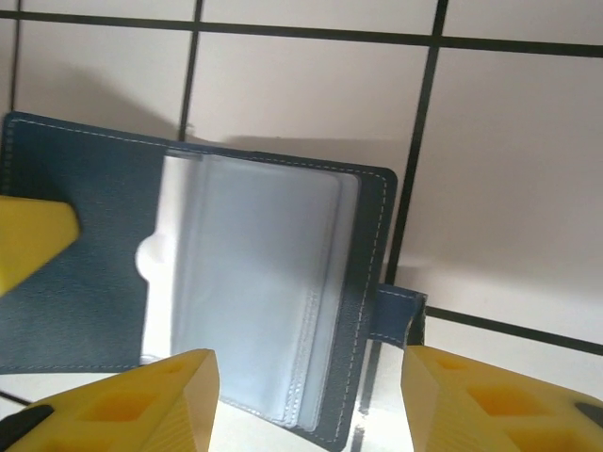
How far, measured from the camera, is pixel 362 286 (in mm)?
130

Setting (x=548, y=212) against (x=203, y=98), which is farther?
(x=203, y=98)

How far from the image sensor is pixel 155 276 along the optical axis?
16.6 centimetres

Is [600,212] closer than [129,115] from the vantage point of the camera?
Yes

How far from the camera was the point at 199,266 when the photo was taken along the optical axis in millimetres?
158

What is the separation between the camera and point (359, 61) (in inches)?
5.66

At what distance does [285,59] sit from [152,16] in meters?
0.068

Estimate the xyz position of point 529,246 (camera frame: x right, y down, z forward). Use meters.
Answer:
(0.083, 0.006, 0.133)

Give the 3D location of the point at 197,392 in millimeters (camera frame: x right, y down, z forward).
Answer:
(-22, 35, 79)

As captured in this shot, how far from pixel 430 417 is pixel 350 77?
121mm

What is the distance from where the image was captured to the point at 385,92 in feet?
0.466

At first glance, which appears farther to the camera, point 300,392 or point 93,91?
point 93,91

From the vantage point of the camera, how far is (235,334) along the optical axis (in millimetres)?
150

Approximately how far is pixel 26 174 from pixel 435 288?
165 mm

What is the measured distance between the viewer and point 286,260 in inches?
5.48

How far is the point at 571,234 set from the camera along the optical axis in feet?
0.425

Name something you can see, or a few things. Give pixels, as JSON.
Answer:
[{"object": "card holder", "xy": [255, 282]}]
